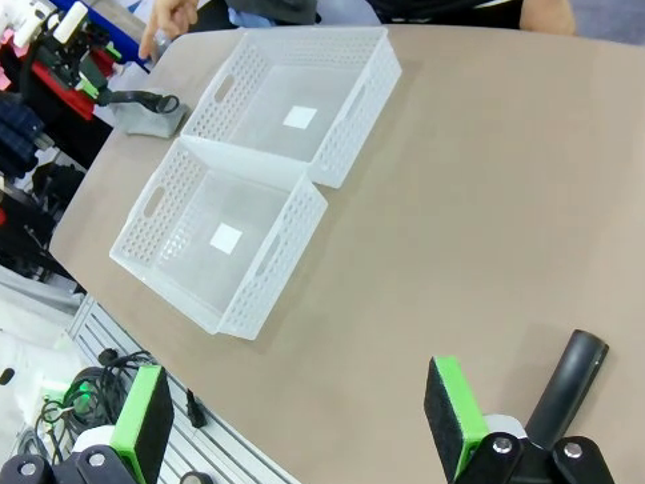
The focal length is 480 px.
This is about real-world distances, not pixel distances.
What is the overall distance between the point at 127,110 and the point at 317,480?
0.796m

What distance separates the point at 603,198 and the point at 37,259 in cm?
256.9

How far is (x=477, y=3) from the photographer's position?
0.678 m

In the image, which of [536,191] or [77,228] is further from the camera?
[77,228]

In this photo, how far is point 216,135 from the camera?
75.2 centimetres

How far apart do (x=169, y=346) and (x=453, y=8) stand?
26.40 inches

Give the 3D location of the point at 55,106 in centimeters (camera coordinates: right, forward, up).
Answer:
(-111.7, 176.9, 57.4)

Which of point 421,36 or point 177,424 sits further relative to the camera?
point 177,424

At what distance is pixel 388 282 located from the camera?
0.512m

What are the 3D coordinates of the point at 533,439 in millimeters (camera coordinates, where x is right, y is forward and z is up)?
(167, 334, -154)

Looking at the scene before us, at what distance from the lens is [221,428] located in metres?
0.703

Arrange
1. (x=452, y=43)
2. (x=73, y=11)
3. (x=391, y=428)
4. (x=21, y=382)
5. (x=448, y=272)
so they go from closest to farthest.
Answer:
(x=391, y=428)
(x=448, y=272)
(x=452, y=43)
(x=73, y=11)
(x=21, y=382)

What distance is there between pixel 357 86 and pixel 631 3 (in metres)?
1.616

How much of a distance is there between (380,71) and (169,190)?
1.197ft

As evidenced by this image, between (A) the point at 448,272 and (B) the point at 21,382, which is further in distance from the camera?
(B) the point at 21,382

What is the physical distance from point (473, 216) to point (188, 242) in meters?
0.421

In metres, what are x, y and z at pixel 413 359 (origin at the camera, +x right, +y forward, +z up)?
(0.090, 0.460, -0.114)

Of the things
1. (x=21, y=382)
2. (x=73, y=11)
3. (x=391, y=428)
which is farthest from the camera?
(x=21, y=382)

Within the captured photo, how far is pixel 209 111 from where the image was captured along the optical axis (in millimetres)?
736

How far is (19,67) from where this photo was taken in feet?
5.096

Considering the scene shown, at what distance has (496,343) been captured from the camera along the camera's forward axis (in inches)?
16.68

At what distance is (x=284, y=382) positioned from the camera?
1.723 feet

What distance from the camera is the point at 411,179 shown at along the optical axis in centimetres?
55.0
